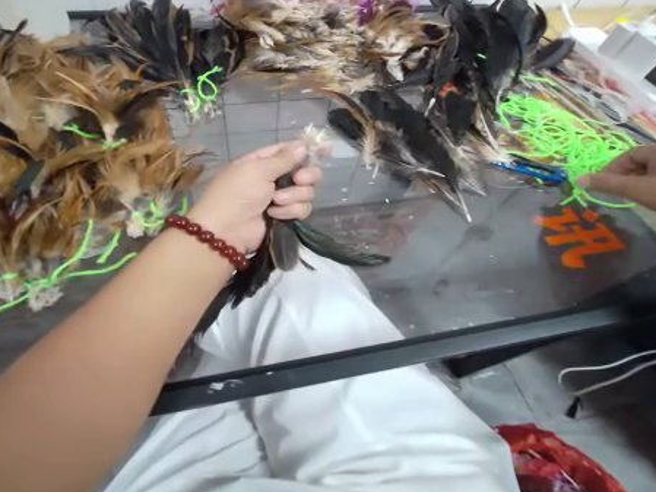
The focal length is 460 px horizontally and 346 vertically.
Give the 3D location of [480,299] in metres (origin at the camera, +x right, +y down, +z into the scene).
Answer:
(0.374, 0.162, 1.238)

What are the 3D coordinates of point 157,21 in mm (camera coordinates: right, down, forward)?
(-178, -306, 417)

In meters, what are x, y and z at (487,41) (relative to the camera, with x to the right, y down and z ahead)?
(0.194, -0.326, 0.512)

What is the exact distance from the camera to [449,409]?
1.523 ft

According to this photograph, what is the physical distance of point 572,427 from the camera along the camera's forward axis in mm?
1153

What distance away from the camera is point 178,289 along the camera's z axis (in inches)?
11.13

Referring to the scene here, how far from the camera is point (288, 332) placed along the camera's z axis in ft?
1.532

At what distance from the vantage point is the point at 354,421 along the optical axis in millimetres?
424

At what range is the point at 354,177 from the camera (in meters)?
1.156

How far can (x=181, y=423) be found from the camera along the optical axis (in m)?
0.487

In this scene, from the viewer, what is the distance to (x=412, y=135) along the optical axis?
42.2 centimetres

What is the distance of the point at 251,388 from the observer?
31.0 cm

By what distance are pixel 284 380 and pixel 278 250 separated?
0.106 metres

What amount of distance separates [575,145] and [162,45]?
1.442ft
